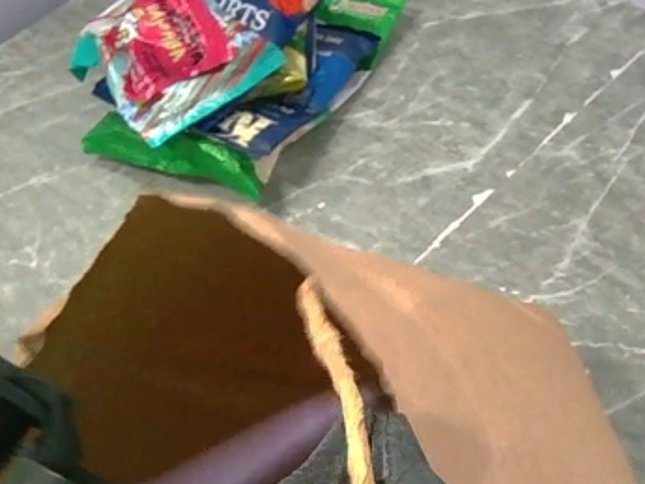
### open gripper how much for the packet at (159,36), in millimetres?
104 mm.

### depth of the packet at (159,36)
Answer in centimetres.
58.3 cm.

